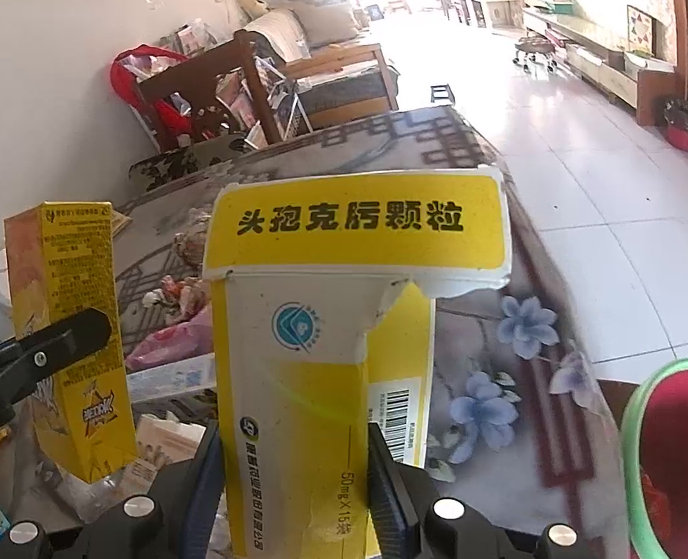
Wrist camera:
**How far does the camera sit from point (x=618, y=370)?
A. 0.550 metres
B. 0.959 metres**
B

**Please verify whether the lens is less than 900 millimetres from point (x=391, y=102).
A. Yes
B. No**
B

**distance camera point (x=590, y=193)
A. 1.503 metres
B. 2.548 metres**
A

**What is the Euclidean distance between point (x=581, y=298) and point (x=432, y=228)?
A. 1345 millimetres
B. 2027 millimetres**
A

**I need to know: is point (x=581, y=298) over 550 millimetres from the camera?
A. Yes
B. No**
A

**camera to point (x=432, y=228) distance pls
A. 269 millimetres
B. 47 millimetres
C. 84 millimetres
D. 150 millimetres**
C

